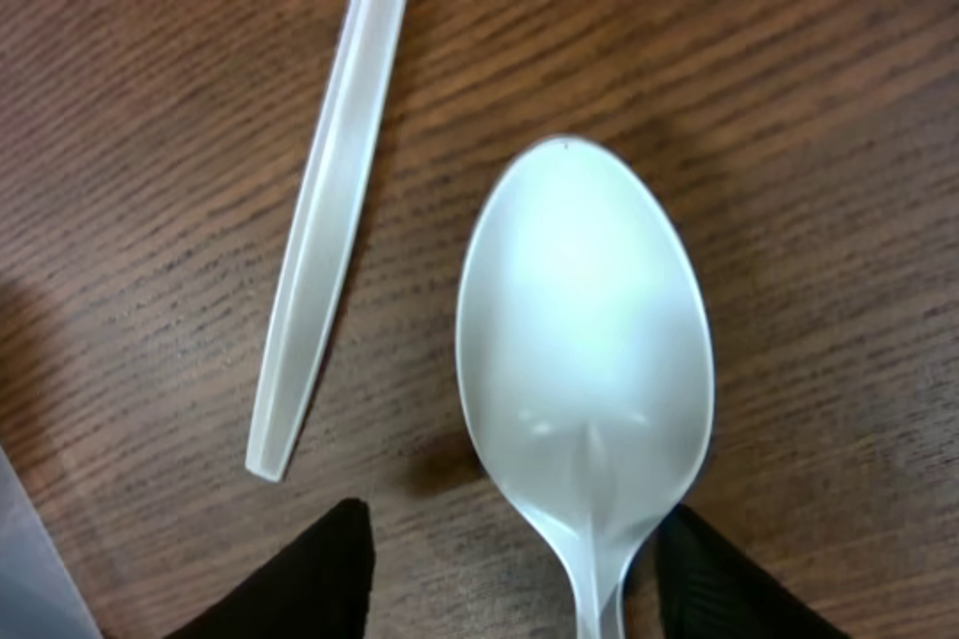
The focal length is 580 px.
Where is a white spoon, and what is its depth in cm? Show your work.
Location: (583, 347)
Endpoints: (461, 402), (713, 371)
Size in pixels = √((713 − 461)² + (402 − 371)²) = 254 px
Real size ≈ 3.8 cm
Depth = focal length × real size / size in pixels = 580 × 3.8 / 254 = 8.7 cm
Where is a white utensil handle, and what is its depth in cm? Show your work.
Location: (327, 215)
Endpoints: (292, 230), (351, 243)
Size in pixels = √((351 − 292)² + (243 − 230)²) = 60 px
Real size ≈ 1.1 cm
Depth = focal length × real size / size in pixels = 580 × 1.1 / 60 = 10.6 cm
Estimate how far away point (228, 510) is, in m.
0.112
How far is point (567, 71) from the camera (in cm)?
8.9
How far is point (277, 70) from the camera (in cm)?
9.7
